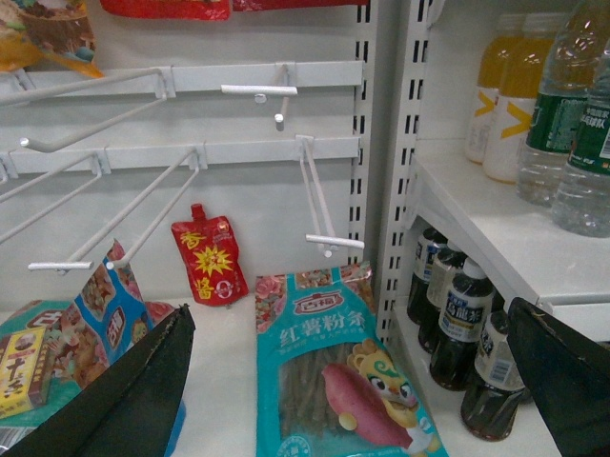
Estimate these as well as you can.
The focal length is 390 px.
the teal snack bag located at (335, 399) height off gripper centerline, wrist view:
Down by 30.6 cm
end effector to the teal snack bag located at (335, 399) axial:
20.8 cm
